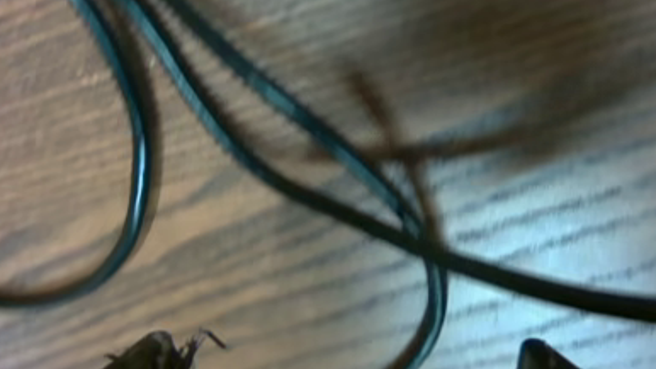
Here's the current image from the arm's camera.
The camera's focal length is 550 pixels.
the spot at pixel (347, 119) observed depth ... 12.6 cm
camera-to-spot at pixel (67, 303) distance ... 17.5 cm
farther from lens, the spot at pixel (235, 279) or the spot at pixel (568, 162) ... the spot at pixel (235, 279)
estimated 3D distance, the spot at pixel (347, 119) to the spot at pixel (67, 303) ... 11.0 cm
